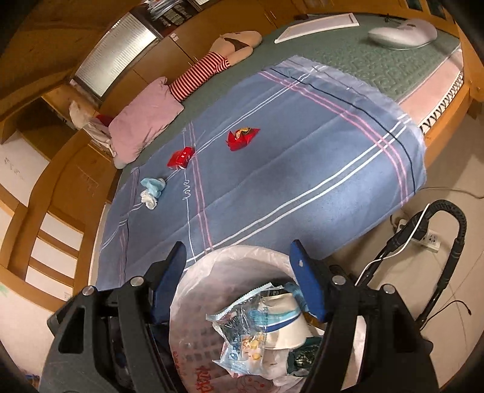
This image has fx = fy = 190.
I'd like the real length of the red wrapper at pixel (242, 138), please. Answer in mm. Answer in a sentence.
The real-world length of the red wrapper at pixel (242, 138) comes to approximately 64 mm.
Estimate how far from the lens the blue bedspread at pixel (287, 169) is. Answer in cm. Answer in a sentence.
In this image, the depth of the blue bedspread at pixel (287, 169) is roughly 29.3 cm.
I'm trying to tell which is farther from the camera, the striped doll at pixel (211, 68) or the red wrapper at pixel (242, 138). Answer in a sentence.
Between the red wrapper at pixel (242, 138) and the striped doll at pixel (211, 68), the one that lies farther from the camera is the striped doll.
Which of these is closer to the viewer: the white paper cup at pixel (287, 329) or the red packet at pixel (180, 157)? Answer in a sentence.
Of the white paper cup at pixel (287, 329) and the red packet at pixel (180, 157), the lower depth value goes to the white paper cup.
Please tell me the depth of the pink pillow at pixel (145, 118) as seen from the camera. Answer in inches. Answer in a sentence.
Looking through the camera, the pink pillow at pixel (145, 118) is about 35.4 in away.
